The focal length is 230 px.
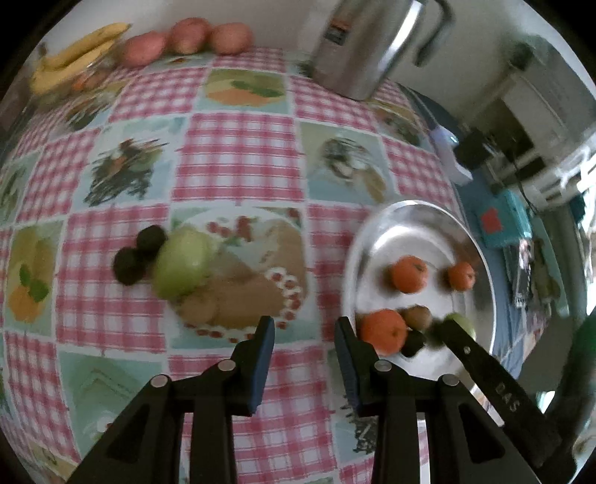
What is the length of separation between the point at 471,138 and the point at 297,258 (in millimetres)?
336

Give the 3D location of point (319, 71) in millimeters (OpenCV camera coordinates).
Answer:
(27, -291, 258)

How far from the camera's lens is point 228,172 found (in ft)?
0.631

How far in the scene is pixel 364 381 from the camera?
7.1 centimetres

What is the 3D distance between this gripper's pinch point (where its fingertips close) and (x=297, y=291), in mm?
53

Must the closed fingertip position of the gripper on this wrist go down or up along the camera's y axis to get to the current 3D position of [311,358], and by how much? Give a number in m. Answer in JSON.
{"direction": "down", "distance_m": 0.042}

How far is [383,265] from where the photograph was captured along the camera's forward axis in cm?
21.2

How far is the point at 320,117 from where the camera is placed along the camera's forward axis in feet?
0.812

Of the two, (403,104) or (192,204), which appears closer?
(192,204)

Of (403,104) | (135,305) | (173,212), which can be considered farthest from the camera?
(403,104)

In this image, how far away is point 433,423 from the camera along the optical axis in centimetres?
5.4

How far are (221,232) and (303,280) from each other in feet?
0.256

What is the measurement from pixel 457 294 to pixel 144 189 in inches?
14.20

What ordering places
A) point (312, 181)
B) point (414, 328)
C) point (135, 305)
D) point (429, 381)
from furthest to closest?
point (312, 181)
point (414, 328)
point (135, 305)
point (429, 381)

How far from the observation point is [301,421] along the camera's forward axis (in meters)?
0.151

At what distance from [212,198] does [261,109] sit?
0.451 feet

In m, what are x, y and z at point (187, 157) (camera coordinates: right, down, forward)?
(-0.110, -0.101, 0.183)

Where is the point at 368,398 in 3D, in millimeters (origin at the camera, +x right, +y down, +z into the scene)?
(22, 45, 64)

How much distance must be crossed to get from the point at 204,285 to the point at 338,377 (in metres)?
0.130

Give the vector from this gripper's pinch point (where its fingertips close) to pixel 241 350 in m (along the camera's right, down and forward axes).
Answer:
(-0.025, 0.003, -0.042)

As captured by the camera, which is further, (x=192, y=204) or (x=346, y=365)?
(x=192, y=204)

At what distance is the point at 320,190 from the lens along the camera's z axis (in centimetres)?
21.5

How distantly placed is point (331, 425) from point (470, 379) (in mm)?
173

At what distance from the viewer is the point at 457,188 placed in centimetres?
30.7

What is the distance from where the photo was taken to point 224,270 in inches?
6.69

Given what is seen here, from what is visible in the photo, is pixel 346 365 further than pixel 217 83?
No

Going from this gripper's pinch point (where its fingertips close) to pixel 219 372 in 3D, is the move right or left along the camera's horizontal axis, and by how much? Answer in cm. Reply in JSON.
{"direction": "left", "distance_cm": 2.9}
